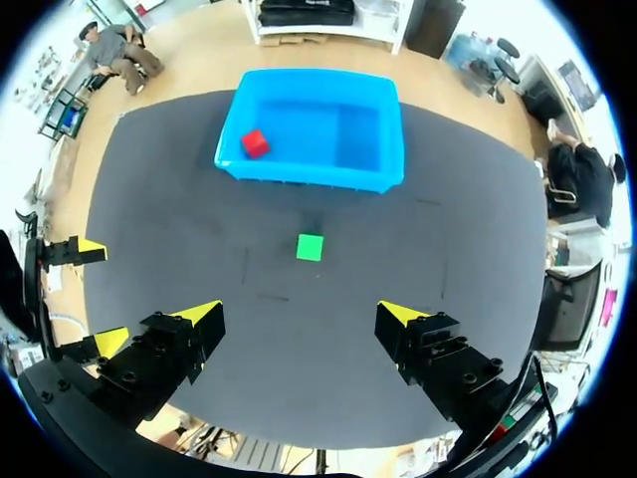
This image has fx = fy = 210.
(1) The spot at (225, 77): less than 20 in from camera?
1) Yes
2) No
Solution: 2
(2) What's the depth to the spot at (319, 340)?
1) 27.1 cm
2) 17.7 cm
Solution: 1
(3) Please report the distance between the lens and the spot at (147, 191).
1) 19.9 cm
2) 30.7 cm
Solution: 2
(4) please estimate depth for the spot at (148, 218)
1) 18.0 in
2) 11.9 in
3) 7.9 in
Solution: 2
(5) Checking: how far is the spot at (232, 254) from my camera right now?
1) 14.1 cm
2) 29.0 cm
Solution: 2
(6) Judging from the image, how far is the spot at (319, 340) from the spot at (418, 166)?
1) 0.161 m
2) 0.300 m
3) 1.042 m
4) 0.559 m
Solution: 2
